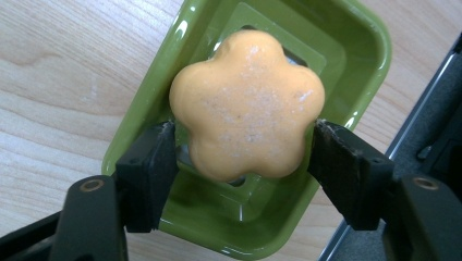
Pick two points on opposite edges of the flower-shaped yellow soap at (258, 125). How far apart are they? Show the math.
Actual size ≈ 4.7 cm
Edge pixels: (211, 58), (291, 171)
Apparent size = √((291 - 211)² + (171 - 58)²) = 138 px
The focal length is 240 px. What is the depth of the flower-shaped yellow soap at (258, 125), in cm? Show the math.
Depth = focal length × actual size / apparent size = 240 × 4.7 / 138 = 8.2 cm
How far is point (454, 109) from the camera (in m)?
0.944
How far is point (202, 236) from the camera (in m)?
0.110
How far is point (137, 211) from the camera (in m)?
0.067
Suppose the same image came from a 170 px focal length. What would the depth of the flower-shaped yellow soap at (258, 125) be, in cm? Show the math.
Depth = focal length × actual size / apparent size = 170 × 4.7 / 138 = 5.8 cm
